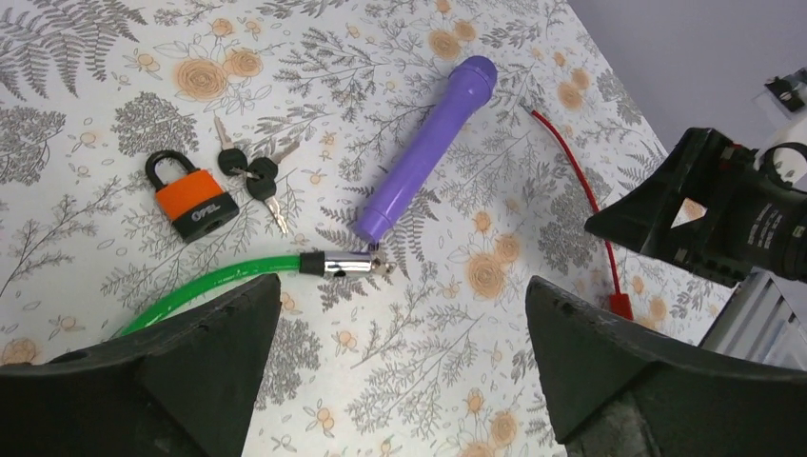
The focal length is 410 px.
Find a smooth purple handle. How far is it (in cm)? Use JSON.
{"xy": [472, 78], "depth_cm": 40.8}
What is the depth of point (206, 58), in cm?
35.4
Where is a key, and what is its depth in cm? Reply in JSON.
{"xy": [262, 188], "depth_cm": 33.4}
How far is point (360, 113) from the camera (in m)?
0.399
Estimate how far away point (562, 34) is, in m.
0.552
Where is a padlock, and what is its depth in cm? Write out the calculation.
Pixel: (197, 205)
Opposite edges: (160, 151), (214, 229)
Span in pixels = sqrt((214 - 160)**2 + (229 - 151)**2) = 95 px
Physical span ~ 7.5 cm
Distance from the camera = focal length * physical span / span in pixels = 410 * 7.5 / 95 = 32.4 cm
